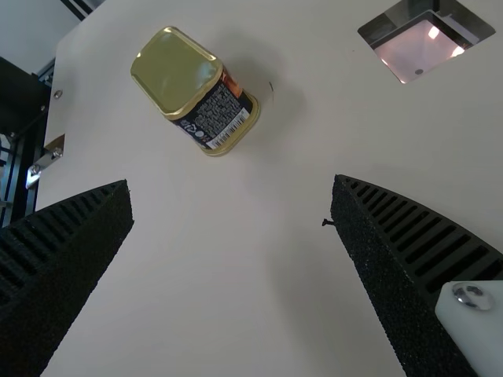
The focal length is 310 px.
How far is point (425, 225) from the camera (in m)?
0.08
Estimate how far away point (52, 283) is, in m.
0.07
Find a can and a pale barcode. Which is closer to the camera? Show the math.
Can: at (189, 84), depth ≈ 19.4 cm
Pale barcode: at (244, 114), depth ≈ 21.6 cm
Depths: 19.4 < 21.6
Closer: can
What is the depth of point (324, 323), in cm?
15.1
